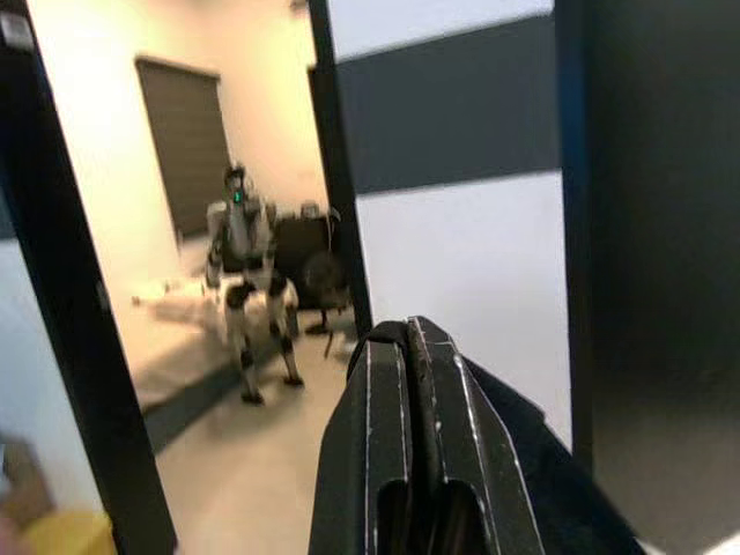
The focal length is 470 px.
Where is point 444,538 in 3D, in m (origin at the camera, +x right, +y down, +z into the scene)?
(0.010, 0.037, 0.066)

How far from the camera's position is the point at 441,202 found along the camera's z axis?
73.7 cm

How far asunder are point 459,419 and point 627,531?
0.194ft

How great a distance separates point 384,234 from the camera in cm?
78.2

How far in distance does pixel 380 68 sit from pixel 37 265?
928 mm

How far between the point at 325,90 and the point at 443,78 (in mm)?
190

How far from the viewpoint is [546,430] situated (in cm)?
8.9

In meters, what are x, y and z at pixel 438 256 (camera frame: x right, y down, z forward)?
(0.106, -0.031, 0.762)

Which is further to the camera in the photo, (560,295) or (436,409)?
(560,295)

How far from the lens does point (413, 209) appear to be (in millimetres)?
754

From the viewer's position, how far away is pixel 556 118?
0.66m

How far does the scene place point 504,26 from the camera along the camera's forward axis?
644 mm

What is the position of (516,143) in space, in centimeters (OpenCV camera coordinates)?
(20.8, -19.1, 68.1)

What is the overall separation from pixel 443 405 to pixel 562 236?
0.69 meters

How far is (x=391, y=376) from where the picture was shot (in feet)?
0.27

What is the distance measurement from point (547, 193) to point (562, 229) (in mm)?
60

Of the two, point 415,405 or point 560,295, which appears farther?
point 560,295

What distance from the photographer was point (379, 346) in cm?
9.1

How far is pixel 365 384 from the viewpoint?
0.263 ft

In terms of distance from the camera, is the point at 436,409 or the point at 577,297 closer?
the point at 436,409
